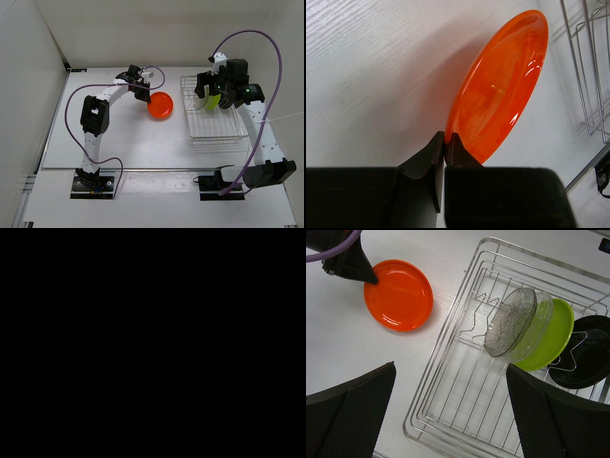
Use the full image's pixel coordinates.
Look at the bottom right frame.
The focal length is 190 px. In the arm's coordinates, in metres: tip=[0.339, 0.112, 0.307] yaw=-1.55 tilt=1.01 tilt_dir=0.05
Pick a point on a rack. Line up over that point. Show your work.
Rack: at (424, 387)
Going straight down, the gripper lands at: (462, 368)
Gap right in the image ~ -0.087 m
Gap up in the image ~ -0.043 m
Image right, in the arm's axes = (cos(yaw), sin(yaw)) = (cos(-1.55), sin(-1.55)) = (0.021, -1.000)
Image up, in the arm's axes = (-sin(yaw), cos(yaw)) = (1.000, 0.021)
Move = gap right * image right + gap up * image up = -0.087 * (0.021, -1.000) + (-0.043) * (1.000, 0.021) = (-0.045, 0.086) m
Target = tip + move = (0.339, 0.112) + (-0.045, 0.086) = (0.294, 0.198) m
Distance to move = sqrt((-0.045)**2 + 0.086**2) = 0.097 m
Lined up to begin with (within 0.02 m)? 0.097 >= 0.02, so no
